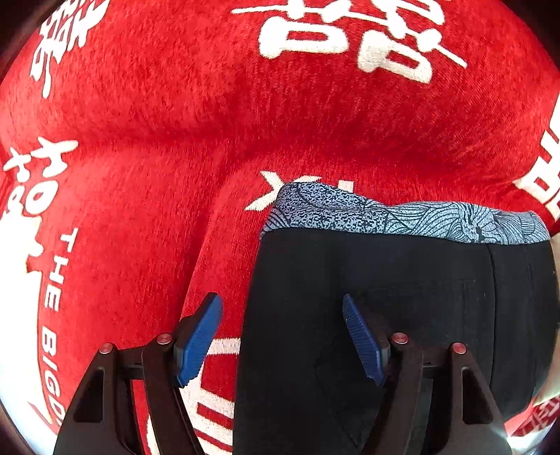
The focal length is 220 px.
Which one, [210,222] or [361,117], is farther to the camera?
[210,222]

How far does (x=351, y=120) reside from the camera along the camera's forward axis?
6.54 inches

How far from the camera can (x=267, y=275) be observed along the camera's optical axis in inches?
4.73

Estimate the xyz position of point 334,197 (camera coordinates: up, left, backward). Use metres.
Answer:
(0.025, -0.033, -0.130)

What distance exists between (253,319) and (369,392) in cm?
7.9

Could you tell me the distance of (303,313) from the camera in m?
0.109

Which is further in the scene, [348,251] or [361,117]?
[361,117]

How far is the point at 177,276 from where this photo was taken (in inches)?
7.30

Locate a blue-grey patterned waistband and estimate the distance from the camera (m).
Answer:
(403, 217), 0.118 m

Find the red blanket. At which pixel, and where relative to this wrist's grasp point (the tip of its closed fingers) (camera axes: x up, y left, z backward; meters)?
(158, 123), offset (0.155, 0.130, -0.045)

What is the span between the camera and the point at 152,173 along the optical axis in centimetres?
20.7

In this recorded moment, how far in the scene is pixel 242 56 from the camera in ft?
0.392

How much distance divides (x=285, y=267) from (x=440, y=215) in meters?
0.111

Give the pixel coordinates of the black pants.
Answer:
[378,301]

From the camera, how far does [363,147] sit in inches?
7.62

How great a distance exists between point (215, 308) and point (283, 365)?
1.85 inches

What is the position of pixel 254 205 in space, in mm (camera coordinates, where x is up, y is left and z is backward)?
(31, 26, -205)

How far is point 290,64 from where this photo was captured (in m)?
0.124

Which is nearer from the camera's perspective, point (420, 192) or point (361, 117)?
point (361, 117)

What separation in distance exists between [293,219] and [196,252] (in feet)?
0.393
